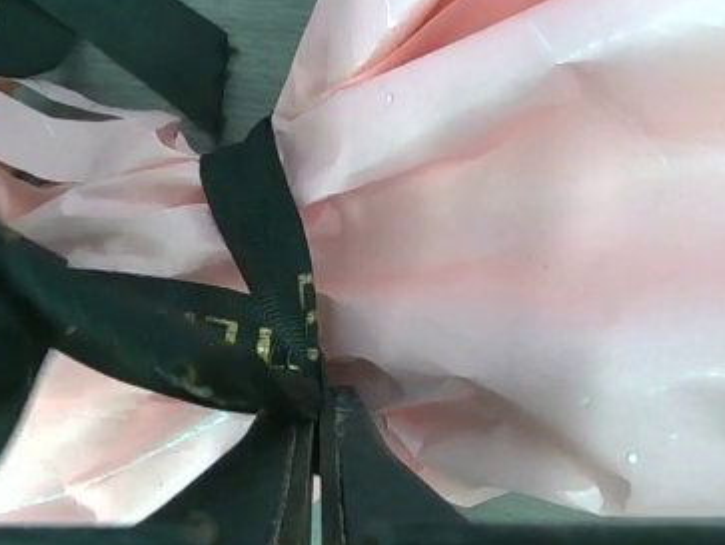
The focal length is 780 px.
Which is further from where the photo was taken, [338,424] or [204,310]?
[204,310]

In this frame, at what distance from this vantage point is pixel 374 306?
14.3 cm

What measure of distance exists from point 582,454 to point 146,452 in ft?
0.273

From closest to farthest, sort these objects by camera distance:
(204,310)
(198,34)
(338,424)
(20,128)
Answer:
(338,424) → (204,310) → (20,128) → (198,34)

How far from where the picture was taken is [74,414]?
0.505 feet

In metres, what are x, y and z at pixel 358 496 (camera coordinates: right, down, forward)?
(0.000, 0.026, 0.088)

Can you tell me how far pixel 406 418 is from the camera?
14.7 cm

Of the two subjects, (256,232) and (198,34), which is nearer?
(256,232)

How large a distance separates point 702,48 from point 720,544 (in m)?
0.110

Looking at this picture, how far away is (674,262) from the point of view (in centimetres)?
13.3

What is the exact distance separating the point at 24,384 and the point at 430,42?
10.0 cm

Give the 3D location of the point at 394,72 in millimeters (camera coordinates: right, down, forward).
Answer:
(6, -36, 144)

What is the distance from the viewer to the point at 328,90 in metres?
0.151

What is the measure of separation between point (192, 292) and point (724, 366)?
0.092 metres

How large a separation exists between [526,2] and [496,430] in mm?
78

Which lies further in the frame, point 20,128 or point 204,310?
point 20,128

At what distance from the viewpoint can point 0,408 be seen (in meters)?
0.077

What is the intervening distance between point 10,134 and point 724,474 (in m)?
0.153

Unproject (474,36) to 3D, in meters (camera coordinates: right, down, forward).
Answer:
(0.020, -0.041, 0.141)

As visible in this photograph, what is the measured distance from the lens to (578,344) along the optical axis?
133 mm

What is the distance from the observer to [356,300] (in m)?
0.145

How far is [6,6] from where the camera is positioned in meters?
0.233

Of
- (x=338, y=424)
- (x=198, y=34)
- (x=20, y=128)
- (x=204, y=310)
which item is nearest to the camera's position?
(x=338, y=424)
